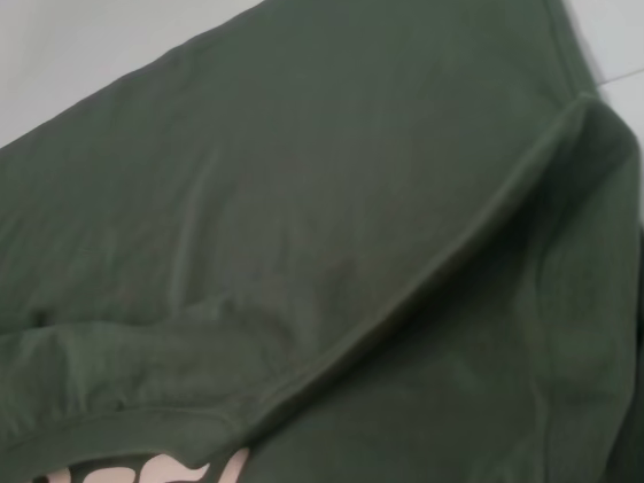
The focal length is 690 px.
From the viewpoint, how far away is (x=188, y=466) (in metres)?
0.298

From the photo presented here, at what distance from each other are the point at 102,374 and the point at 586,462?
9.62 inches

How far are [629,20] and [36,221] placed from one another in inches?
16.21

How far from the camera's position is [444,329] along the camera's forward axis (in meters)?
0.274

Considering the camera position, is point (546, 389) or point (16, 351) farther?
point (16, 351)

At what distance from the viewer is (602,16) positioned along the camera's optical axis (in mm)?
339

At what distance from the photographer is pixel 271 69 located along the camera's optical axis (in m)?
0.472

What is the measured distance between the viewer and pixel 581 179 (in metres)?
0.283

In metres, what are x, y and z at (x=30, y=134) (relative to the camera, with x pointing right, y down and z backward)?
(-0.262, -0.096, -0.629)

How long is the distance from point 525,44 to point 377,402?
7.86 inches

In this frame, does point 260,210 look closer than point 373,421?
No

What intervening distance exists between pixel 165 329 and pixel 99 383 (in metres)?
0.044

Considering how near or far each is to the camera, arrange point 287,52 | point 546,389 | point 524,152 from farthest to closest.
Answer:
point 287,52 > point 524,152 > point 546,389

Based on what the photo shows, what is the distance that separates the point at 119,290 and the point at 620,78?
285 mm

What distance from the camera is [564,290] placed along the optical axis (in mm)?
260

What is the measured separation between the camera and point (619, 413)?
0.224 meters

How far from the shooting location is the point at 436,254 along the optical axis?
29.6 centimetres

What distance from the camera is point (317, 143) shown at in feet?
1.285

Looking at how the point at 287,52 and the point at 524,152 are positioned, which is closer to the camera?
the point at 524,152

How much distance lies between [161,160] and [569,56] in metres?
0.270

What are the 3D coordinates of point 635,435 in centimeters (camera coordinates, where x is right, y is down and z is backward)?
(9.8, 6.1, -22.2)

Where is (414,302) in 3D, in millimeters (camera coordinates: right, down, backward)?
(38, 25, -287)

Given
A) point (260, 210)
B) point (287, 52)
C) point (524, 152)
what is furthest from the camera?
point (287, 52)
